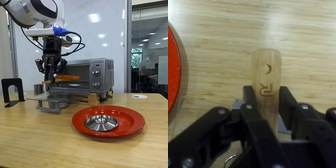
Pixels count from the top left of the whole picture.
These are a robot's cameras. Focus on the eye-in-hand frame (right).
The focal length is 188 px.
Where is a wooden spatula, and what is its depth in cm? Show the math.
Position in the image: (266, 59)
Edge pixels: (253, 90), (279, 91)
Size in pixels = √((279 − 253)² + (91 − 90)²) = 26 px
Actual size ≈ 2.2 cm
Distance from the camera = focal length × actual size ÷ size in pixels = 188 × 2.2 ÷ 26 = 15.9 cm
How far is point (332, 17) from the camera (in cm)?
32.0
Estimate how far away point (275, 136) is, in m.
0.091
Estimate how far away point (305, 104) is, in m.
0.131
